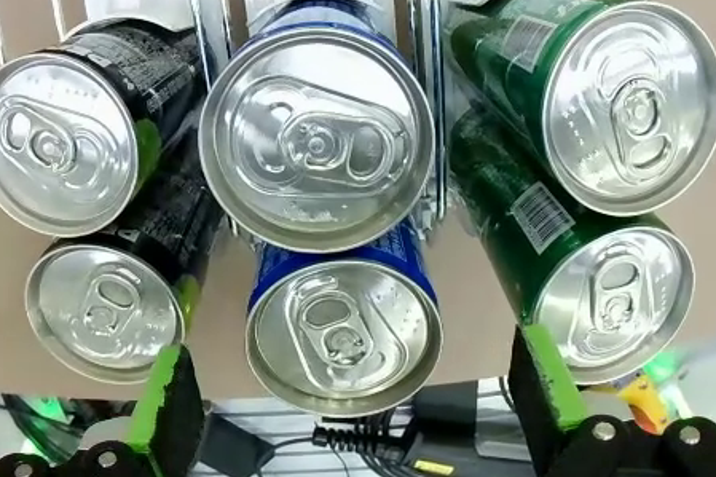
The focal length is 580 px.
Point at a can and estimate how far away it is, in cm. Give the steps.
Pixel: (343, 327)
Edge pixels: (246, 340), (437, 310)
Span in pixels = √((437 − 246)² + (340 − 310)²) = 193 px
Real span ≈ 4.9 cm
Depth = focal length × real span ÷ span in pixels = 580 × 4.9 ÷ 193 = 14.7 cm
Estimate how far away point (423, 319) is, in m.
0.141
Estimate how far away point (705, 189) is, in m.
0.275
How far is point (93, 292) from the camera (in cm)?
16.0
